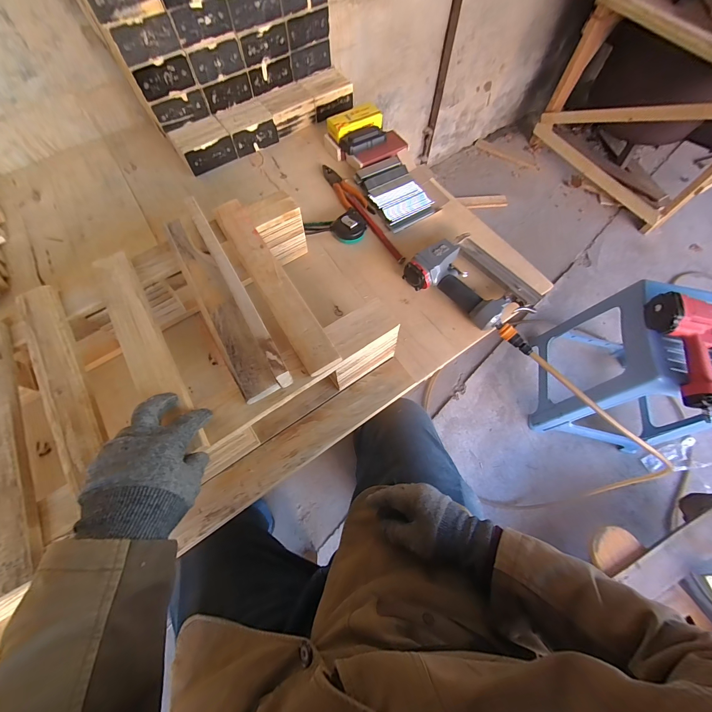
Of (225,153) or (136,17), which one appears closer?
(136,17)

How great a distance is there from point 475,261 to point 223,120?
693 millimetres

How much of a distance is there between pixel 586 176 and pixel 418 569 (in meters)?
1.785

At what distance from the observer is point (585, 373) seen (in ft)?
3.727

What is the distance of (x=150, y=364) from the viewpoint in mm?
401

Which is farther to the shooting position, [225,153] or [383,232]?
[225,153]

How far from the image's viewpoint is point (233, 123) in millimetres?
741

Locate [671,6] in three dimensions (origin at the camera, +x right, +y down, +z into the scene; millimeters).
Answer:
(931, -1033, 909)

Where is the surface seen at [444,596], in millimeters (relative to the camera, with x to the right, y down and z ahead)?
(108, 293, 375)

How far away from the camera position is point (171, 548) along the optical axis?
27.4cm

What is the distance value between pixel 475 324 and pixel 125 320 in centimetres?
56.8

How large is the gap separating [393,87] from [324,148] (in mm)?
657

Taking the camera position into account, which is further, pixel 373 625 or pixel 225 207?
pixel 225 207

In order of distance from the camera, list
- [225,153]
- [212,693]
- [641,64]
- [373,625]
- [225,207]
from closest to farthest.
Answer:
[373,625] < [212,693] < [225,207] < [225,153] < [641,64]

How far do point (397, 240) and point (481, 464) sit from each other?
812 mm

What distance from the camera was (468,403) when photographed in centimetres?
115.0

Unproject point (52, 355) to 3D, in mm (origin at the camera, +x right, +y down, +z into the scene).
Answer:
(-399, -1, 404)

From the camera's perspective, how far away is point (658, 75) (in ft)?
3.785

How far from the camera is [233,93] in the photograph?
0.742 metres

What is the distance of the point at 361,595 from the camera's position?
1.193ft

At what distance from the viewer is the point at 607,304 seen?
87.7 cm

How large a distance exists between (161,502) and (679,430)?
5.049ft

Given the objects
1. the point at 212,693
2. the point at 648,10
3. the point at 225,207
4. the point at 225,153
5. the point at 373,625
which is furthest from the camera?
the point at 648,10
